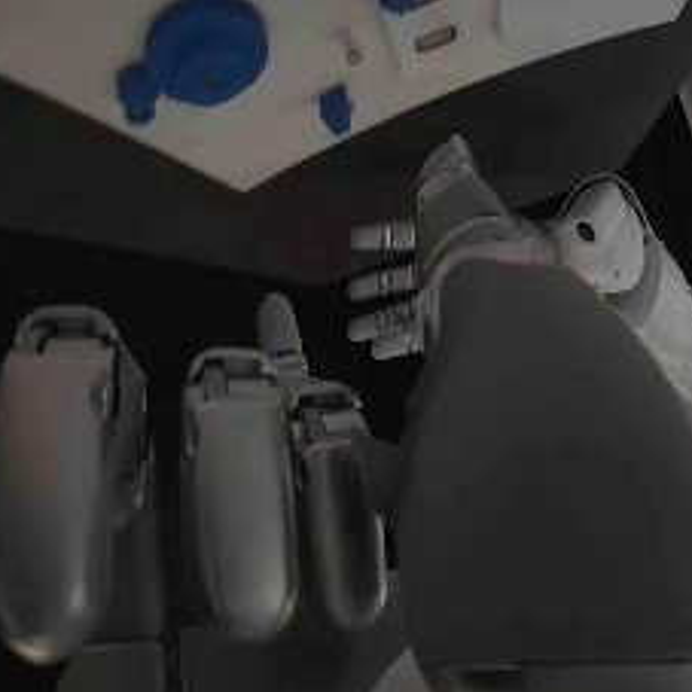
Is the spot at pixel (330, 172) farther from the camera than the spot at pixel (257, 138)? -> Yes
So how far away from us is the spot at pixel (132, 181) in this picture? Use a full sentence. -> From the viewpoint of this photo, the spot at pixel (132, 181) is 278mm away.
Distance from camera to the spot at pixel (333, 172) minus distance to the spot at pixel (504, 71): what is it? Use a full sentence. -> Behind the spot at pixel (504, 71), at a greater camera distance, sits the spot at pixel (333, 172), by 101mm.
The spot at pixel (504, 71) and the spot at pixel (114, 227): distance? Use a full sentence. -> A string stretched from the spot at pixel (504, 71) to the spot at pixel (114, 227) would measure 342mm.
Please report the distance between the lens and the spot at pixel (254, 105). Use a full sentence. -> Measured from the camera, the spot at pixel (254, 105) is 241mm away.
Checking: how far is the spot at pixel (114, 227) from my camera right now? Use a full sentence. -> Seen from the camera, the spot at pixel (114, 227) lies at a depth of 329mm.
